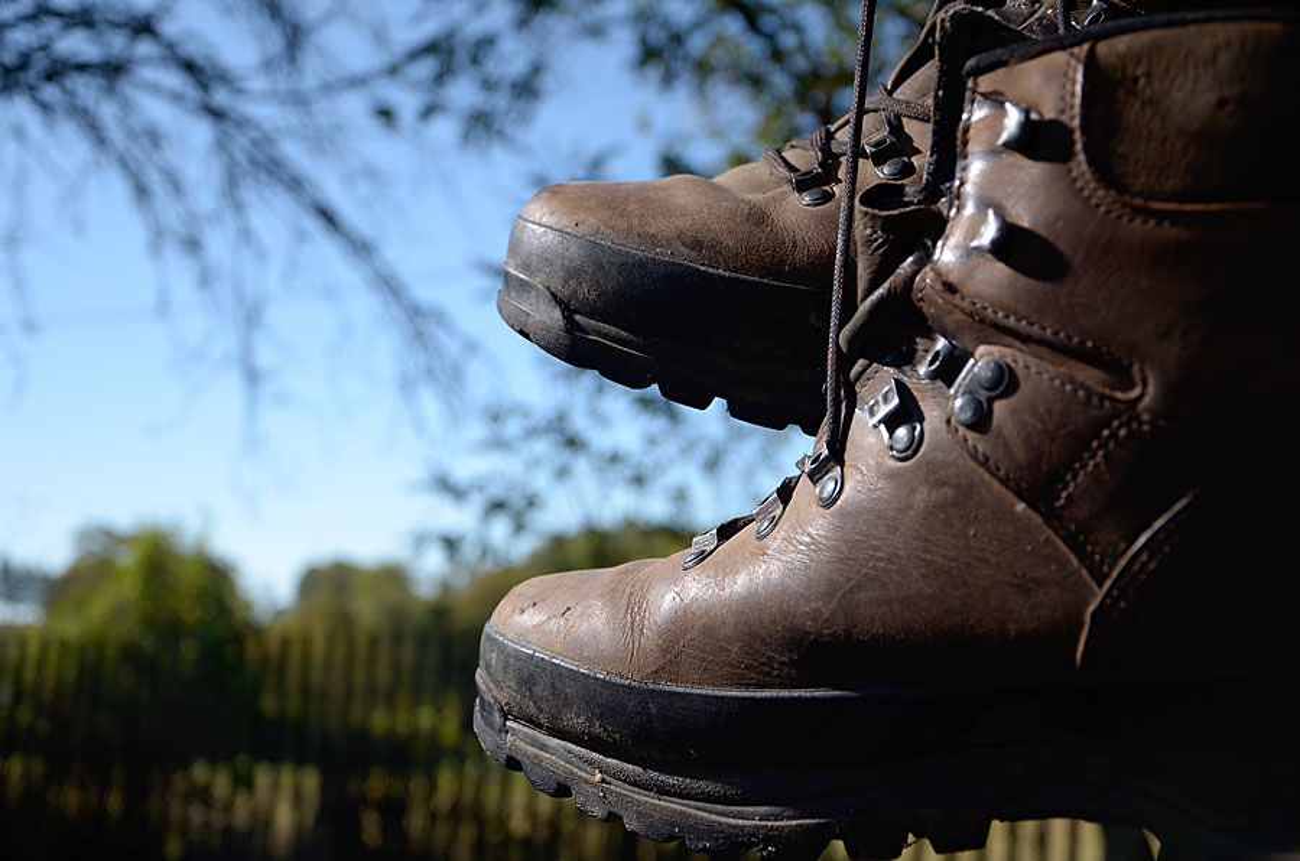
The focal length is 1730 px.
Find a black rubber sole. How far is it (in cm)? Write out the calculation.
Position in the image: (659, 361)
Opposite edges: (497, 306), (821, 416)
Size in pixels = √((821 - 497)² + (416 - 306)²) = 342 px
Physical size ≈ 10.5 cm
Distance = focal length · physical size / size in pixels = 1730 · 10.5 / 342 = 53.1 cm
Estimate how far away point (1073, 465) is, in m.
0.417
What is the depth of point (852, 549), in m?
0.446
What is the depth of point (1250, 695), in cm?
42.0
